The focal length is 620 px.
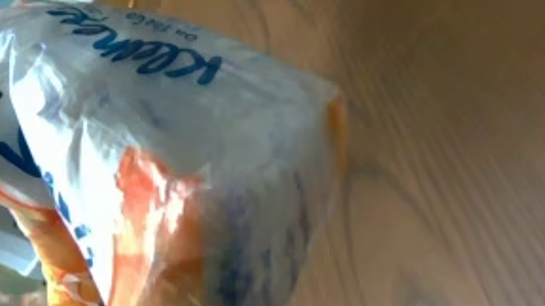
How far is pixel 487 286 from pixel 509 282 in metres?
0.013

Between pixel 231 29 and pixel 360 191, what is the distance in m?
0.339

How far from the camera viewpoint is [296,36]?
60.3cm

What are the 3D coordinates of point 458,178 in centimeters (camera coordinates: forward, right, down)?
(39.9, 11.1, 1.4)

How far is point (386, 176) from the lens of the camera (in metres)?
0.451

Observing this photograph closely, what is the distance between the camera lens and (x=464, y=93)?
0.412m

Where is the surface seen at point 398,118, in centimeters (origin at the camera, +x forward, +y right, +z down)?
(45.7, 8.7, -2.6)

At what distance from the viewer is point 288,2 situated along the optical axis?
635 mm

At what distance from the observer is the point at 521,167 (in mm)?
366

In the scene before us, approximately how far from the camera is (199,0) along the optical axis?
85.0 cm

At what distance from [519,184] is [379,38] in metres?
0.178

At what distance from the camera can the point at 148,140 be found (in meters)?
0.068

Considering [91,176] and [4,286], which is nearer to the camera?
[91,176]

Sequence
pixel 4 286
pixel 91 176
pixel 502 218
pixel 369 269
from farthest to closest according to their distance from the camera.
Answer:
pixel 4 286
pixel 369 269
pixel 502 218
pixel 91 176

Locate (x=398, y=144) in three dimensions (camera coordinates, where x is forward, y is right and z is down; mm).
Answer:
(450, 85, -7)

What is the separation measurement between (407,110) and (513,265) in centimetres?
13.5

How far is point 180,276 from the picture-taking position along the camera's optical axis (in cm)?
6.3

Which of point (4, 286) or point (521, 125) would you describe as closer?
point (521, 125)

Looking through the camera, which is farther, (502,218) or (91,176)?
(502,218)

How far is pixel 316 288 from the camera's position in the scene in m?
0.481

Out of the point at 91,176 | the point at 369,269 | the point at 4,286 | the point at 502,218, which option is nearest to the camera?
the point at 91,176

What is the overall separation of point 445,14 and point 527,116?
0.108 meters

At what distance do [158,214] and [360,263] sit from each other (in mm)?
398
